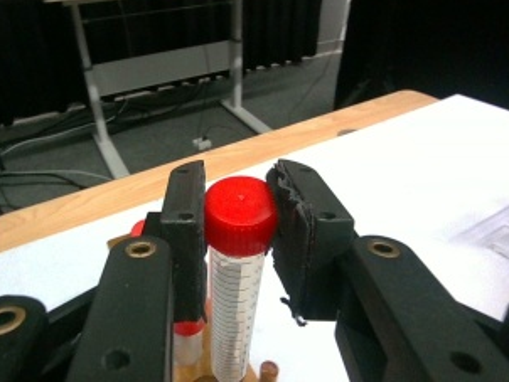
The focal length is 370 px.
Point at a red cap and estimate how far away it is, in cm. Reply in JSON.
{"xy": [241, 212], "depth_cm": 8.3}
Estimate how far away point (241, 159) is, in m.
0.556
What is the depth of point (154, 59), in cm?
173.2
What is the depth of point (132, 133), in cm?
189.3
